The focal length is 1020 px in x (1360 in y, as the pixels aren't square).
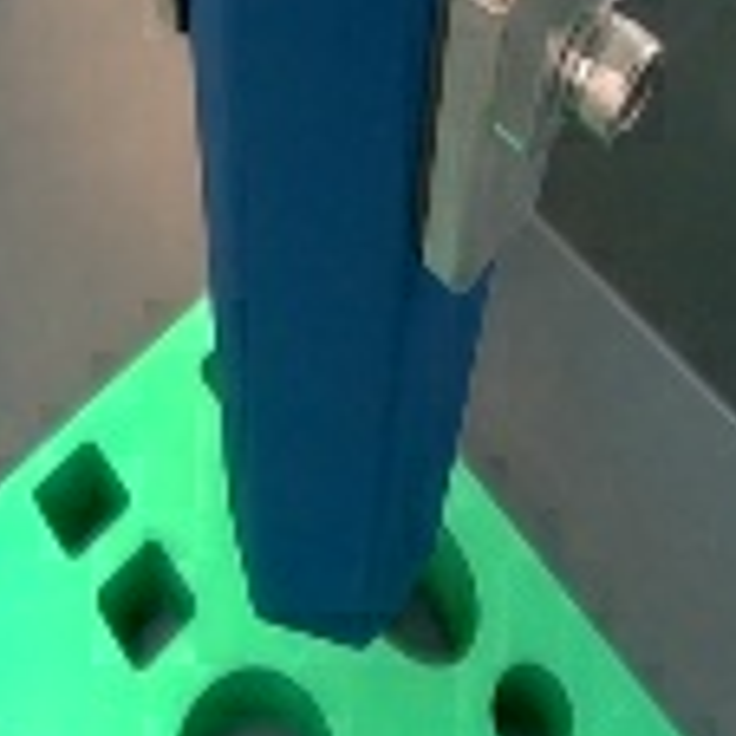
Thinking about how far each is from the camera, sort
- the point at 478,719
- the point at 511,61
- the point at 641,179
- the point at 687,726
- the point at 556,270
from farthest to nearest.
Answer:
the point at 556,270 > the point at 641,179 > the point at 687,726 > the point at 478,719 > the point at 511,61

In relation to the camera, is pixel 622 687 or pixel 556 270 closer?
pixel 622 687

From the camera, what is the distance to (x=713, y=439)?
449 mm

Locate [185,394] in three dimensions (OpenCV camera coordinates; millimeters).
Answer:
(-70, 7, 383)

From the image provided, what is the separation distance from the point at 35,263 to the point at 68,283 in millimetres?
18

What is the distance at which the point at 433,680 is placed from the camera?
0.350m

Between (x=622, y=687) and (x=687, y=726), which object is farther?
(x=687, y=726)

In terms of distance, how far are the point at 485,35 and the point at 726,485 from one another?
0.358 m

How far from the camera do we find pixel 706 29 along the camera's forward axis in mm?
381

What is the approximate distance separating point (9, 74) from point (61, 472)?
20.2 centimetres

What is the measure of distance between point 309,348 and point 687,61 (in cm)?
27.8

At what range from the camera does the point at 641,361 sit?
0.461 m

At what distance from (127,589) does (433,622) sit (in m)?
0.119

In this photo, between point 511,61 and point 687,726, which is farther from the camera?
point 687,726

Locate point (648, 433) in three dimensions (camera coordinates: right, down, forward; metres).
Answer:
(0.119, 0.020, 0.448)

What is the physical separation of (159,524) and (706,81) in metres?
0.239

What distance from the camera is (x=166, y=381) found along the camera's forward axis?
0.384 m

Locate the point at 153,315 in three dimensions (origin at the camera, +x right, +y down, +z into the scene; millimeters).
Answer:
(-97, -18, 452)

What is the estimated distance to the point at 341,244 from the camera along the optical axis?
14.6 cm

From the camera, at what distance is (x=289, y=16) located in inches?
4.83

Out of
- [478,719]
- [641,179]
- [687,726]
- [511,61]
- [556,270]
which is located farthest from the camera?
[556,270]

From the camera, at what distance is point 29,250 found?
1.510 ft

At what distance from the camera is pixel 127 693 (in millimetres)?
339
